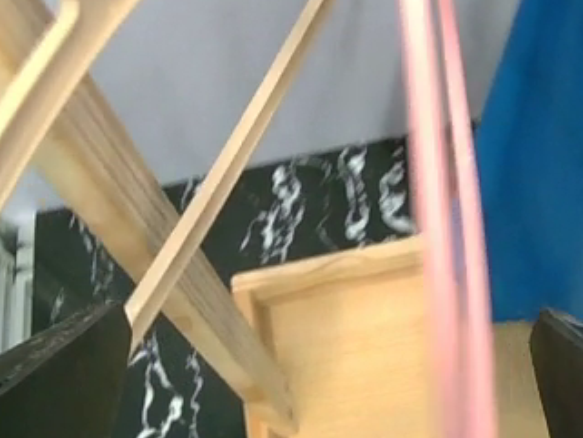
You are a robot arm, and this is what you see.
depth of the spot at x=100, y=397: 13.5 centimetres.
depth of the spot at x=540, y=0: 36.2 centimetres.
depth of the spot at x=513, y=426: 57.3 centimetres.
depth of the spot at x=131, y=271: 31.7 centimetres.
